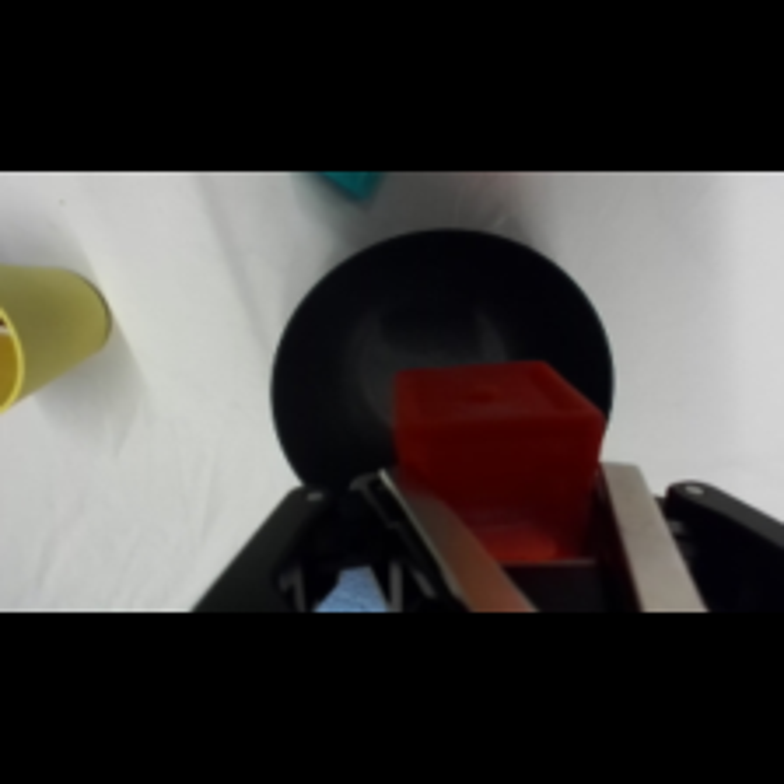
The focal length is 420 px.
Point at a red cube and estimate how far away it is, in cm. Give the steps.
Location: (516, 446)
Edges: (400, 463), (596, 463)
Size in the image = 596 - 400 = 196 px
Physical size: about 4.9 cm
Depth = focal length * physical size / size in the image = 420 * 4.9 / 196 = 10.5 cm
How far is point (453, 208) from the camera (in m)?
0.240
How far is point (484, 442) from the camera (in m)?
0.105
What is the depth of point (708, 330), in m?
0.257
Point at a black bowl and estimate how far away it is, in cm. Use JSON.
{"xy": [435, 299], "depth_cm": 25.3}
